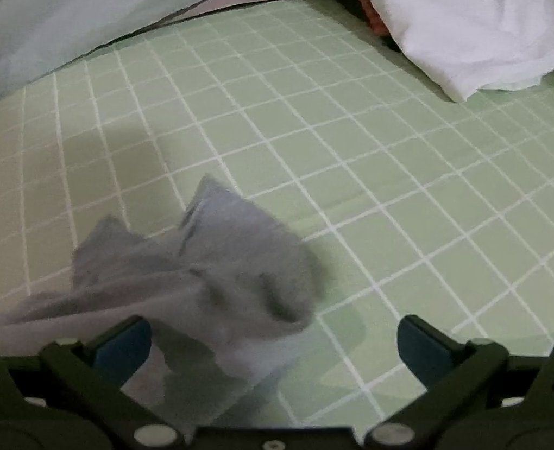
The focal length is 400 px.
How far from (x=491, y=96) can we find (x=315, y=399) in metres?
0.328

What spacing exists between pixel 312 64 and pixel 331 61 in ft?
0.069

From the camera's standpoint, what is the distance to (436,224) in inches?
9.50

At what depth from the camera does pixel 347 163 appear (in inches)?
10.84

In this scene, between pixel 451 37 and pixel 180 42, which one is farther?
pixel 180 42

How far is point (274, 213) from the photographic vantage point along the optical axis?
24.7 centimetres

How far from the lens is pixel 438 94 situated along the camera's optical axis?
13.27 inches

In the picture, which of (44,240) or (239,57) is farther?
(239,57)

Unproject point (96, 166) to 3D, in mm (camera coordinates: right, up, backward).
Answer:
(-134, 43, -278)

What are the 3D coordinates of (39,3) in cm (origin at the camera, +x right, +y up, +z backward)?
(-24.1, 22.4, -31.2)

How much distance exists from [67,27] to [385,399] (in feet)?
1.445

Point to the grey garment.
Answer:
(214, 277)

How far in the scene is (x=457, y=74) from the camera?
1.035ft

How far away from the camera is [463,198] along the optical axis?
0.838 ft

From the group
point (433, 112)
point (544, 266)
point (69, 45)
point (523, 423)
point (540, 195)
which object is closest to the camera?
point (523, 423)

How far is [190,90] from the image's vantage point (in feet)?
1.105

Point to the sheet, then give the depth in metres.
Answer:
[432,196], 0.256 metres

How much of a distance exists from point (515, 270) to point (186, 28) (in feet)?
1.358

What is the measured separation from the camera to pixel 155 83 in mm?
347
